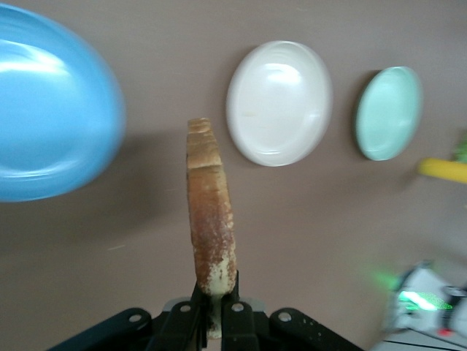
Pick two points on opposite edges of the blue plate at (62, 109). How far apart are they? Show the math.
True size: about 18.5 cm
Edge pixels: (62, 26), (62, 193)
Size in pixels = 193 - 26 = 167 px
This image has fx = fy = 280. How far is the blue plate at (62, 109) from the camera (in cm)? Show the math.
Distance from the camera = focal length * true size / size in pixels = 280 * 18.5 / 167 = 31.0 cm
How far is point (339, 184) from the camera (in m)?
0.64
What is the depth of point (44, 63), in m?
0.31
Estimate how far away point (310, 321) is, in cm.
10.7
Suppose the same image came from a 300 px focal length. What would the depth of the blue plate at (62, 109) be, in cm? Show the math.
Distance from the camera = focal length * true size / size in pixels = 300 * 18.5 / 167 = 33.2 cm
